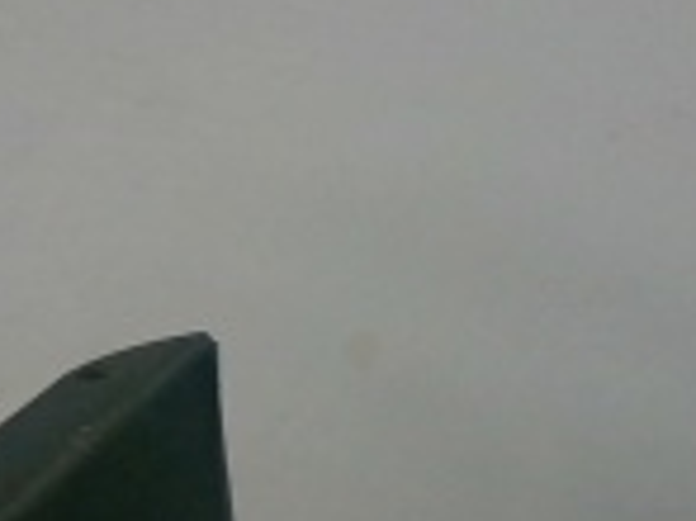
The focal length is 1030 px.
How far from the camera would you say the spot at (461,324) is? Measure in mm. Use a full sentence.
The range from the camera to the spot at (461,324) is 183 millimeters.
Is the spot at (40,73) nearer the camera than the spot at (428,168), or is it the reverse? Use a full sentence.
Between the spot at (40,73) and the spot at (428,168), the one closer to the camera is the spot at (428,168).
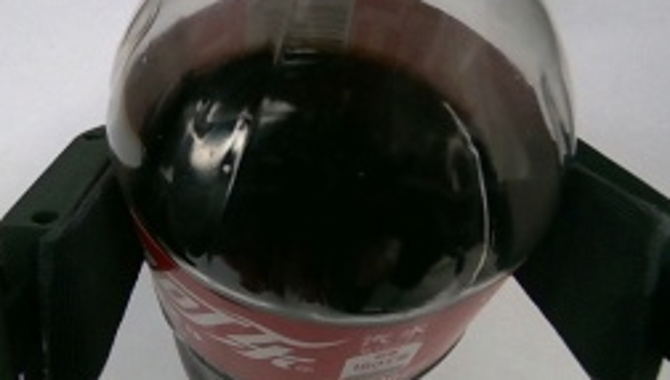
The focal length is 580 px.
How far from the camera would you say the spot at (67,240) is? Measure in mm. Use a full sentence.
The range from the camera to the spot at (67,240) is 71 millimeters.
Is the spot at (115,293) nearer the camera than the spot at (482,336), or is it the reverse? Use a full sentence.
Between the spot at (115,293) and the spot at (482,336), the one closer to the camera is the spot at (115,293).
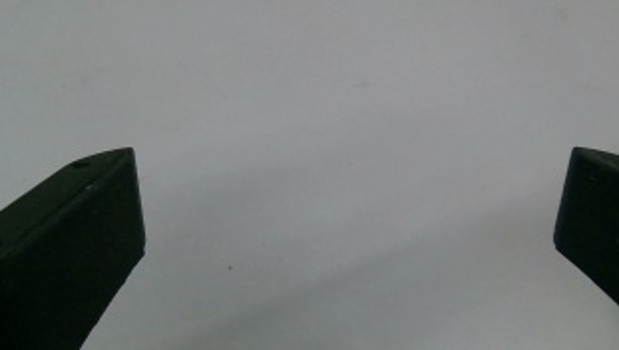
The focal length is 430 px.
How far from the camera would you say the spot at (192,243) is? Measure in mm. Use a full sentence.
The range from the camera to the spot at (192,243) is 173 millimeters.
Is the spot at (592,325) nearer the camera than the spot at (466,30), or is it the reverse? Use a full sentence.
Between the spot at (592,325) and the spot at (466,30), the one closer to the camera is the spot at (592,325).
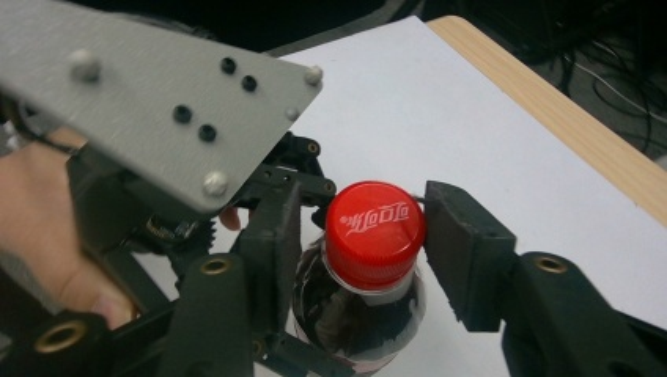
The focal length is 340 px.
How far from the camera would you say the spot at (332,261) is? Measure in mm. Use a full sentence.
The range from the camera to the spot at (332,261) is 88 millimeters.
Is the spot at (285,88) nearer the camera than the spot at (581,167), or is it the reverse? Use a full sentence.
Between the spot at (285,88) and the spot at (581,167), the one closer to the camera is the spot at (285,88).
